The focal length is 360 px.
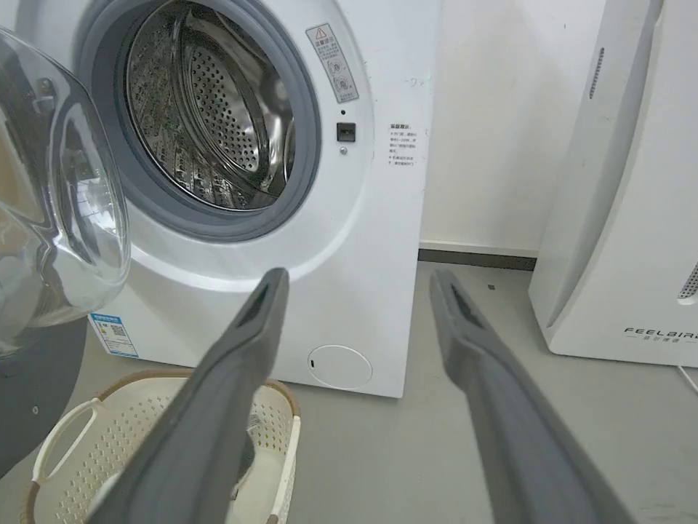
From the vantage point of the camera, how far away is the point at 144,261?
576mm

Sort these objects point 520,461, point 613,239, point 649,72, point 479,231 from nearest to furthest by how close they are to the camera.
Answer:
1. point 520,461
2. point 649,72
3. point 613,239
4. point 479,231

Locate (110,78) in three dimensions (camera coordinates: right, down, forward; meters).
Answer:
(-0.325, -0.250, 0.479)

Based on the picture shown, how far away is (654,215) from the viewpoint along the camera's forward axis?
52.7cm

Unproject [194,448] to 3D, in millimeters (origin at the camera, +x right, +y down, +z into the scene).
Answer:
(-27, 32, 61)

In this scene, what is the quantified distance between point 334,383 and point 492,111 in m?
0.68

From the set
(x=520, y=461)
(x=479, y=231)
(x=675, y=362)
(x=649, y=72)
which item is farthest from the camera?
(x=479, y=231)

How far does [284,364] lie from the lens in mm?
642

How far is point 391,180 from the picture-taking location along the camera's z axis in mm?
424

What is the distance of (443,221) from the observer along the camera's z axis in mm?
973

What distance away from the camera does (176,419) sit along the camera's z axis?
0.07 meters

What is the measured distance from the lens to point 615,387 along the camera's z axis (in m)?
0.67

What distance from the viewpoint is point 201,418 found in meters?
0.07

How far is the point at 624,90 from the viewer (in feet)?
1.60

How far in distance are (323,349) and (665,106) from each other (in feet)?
1.97

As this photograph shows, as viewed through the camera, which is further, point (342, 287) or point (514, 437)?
point (342, 287)

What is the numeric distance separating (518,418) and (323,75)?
0.41 metres

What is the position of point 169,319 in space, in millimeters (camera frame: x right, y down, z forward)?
(-316, 101, 634)

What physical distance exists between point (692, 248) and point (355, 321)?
1.787ft

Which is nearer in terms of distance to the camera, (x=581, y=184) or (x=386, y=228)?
(x=386, y=228)

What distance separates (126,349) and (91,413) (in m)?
0.20

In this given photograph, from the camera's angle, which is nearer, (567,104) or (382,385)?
(382,385)

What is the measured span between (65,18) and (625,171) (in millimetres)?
780
